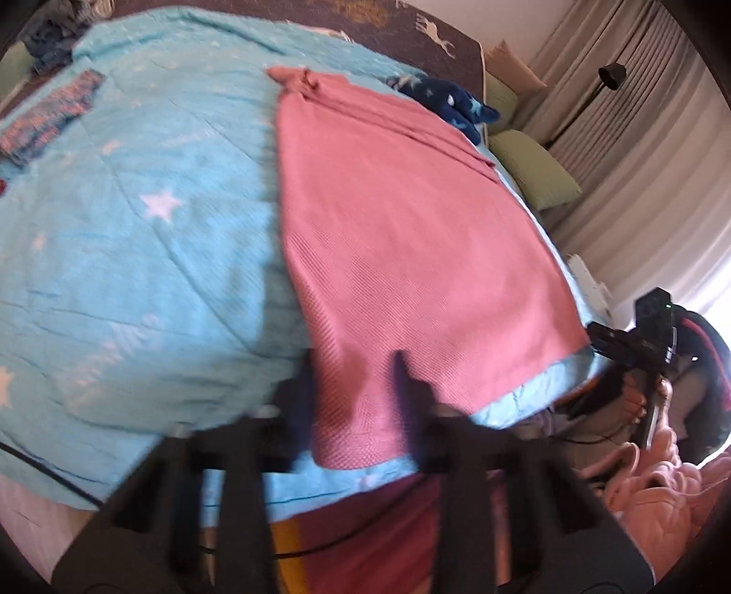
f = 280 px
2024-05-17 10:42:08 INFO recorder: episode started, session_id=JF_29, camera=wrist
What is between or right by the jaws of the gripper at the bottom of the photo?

The edge of a pink piece of fabric is by the jaws, though it's not clear whether they are gripping it.

Determine whether the blue star-print quilt at (137, 255) is positioned at a distance of less than 5.4cm from the camera. Write 1 for yes and 0 for no.

0

Is the pink knit garment at (401, 255) nearer the camera than the spot at (580, 255) is? Write 1 for yes and 0 for no.

1

Measure the spot at (243, 198) to the blue star-print quilt at (137, 255), straight line. Roughly is fine.

About 7cm apart.

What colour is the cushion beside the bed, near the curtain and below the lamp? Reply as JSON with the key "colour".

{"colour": "green"}

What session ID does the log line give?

JF_29

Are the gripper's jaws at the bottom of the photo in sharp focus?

No, the jaws look blurry.

